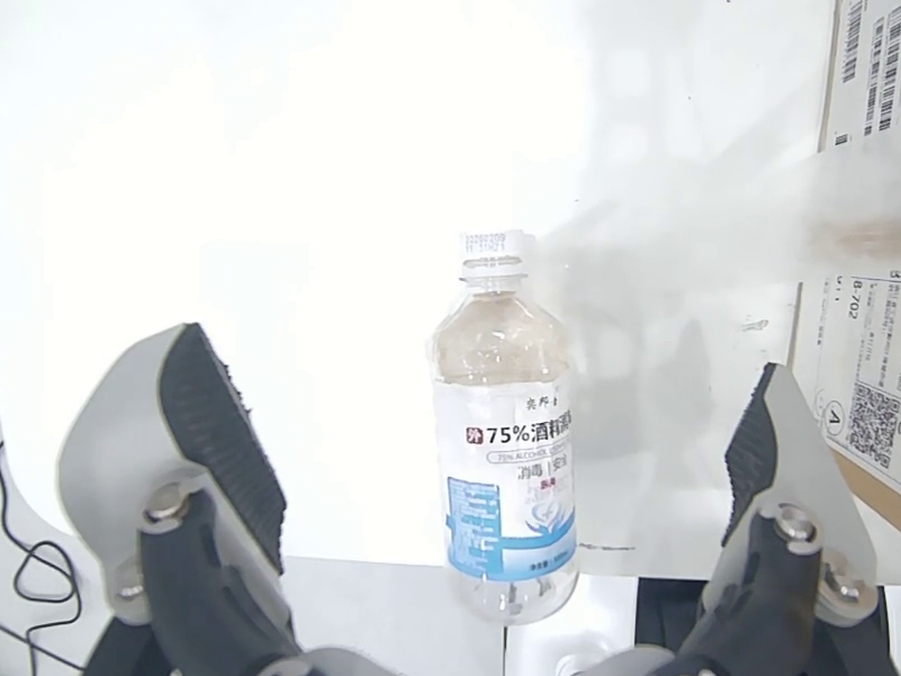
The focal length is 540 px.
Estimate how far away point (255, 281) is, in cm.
28.4
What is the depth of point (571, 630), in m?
0.612
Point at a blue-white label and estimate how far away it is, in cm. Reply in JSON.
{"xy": [504, 442], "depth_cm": 21.5}
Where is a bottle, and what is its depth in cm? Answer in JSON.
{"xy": [498, 355], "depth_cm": 21.5}
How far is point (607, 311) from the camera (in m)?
0.278
